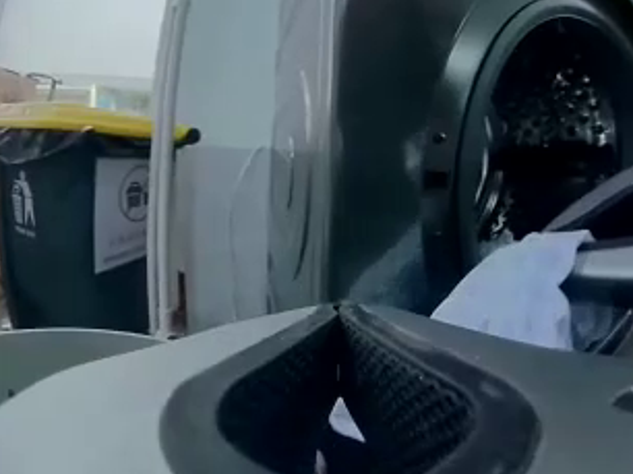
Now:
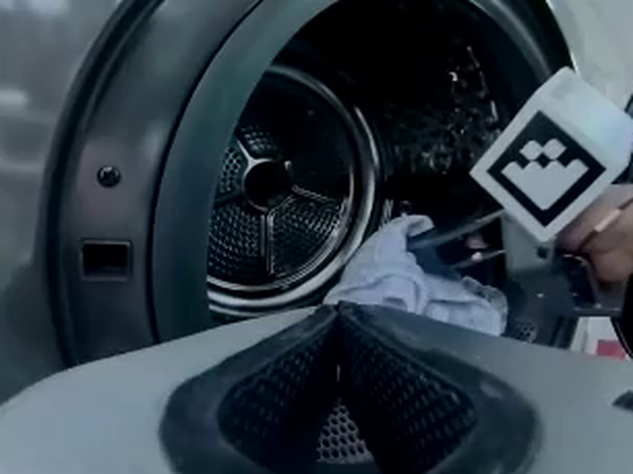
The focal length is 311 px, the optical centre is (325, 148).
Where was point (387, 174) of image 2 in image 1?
[497, 147]
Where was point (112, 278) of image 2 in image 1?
[438, 189]
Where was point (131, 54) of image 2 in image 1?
[445, 76]
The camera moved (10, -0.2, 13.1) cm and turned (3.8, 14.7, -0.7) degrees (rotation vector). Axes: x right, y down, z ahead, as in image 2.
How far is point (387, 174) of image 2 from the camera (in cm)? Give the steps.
Match in image 1: (497, 147)
Lens distortion: too large to triangulate
Depth by eye ≈ 70.4 cm
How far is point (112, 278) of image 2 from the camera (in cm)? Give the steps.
Match in image 1: (438, 189)
Lens distortion: too large to triangulate
Depth by eye ≈ 9.6 cm
